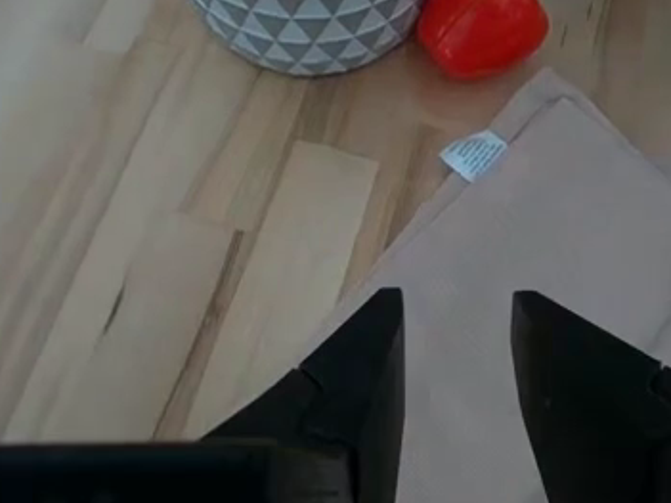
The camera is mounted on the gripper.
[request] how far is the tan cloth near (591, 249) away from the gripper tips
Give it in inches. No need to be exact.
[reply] 7
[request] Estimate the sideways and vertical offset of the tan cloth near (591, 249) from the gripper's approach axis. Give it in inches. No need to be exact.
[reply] 3 right / 2 down
